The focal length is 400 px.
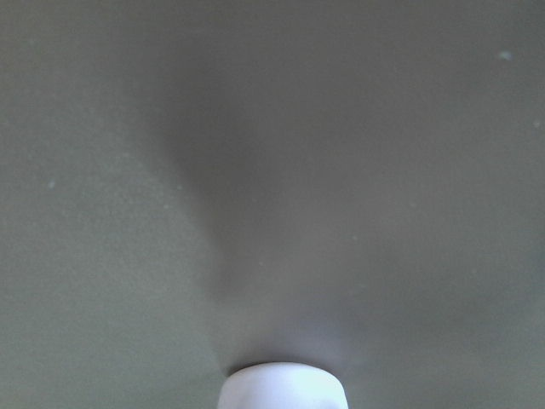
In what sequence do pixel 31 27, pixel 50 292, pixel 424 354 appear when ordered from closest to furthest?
pixel 31 27 → pixel 50 292 → pixel 424 354

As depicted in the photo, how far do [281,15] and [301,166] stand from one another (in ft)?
0.112

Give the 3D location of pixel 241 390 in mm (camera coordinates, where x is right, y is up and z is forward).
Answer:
(-14, -79, 170)

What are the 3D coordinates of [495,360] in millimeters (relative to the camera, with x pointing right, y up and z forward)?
(96, -67, 171)

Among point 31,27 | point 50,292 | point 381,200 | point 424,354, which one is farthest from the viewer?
point 424,354

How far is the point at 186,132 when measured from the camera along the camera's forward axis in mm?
86

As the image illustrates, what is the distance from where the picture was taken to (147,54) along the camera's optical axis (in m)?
0.074

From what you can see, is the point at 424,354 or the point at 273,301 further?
the point at 424,354

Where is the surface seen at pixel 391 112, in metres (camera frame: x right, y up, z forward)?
(0.025, 0.020, 0.082)

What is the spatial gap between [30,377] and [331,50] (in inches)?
8.22

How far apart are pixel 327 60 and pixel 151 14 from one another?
0.107 feet

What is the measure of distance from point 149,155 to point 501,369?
17.9cm

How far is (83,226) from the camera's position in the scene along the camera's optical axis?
10.9 centimetres

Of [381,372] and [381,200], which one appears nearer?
[381,200]

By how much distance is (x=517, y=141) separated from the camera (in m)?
0.087

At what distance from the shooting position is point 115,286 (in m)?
0.131

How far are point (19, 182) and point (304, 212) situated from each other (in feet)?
0.236

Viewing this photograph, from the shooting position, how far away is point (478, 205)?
101mm

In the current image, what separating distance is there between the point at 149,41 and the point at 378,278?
94mm

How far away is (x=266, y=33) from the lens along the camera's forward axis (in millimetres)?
71

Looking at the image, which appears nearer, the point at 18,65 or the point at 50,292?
the point at 18,65

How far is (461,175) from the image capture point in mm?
94

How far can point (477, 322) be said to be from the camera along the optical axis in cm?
14.6
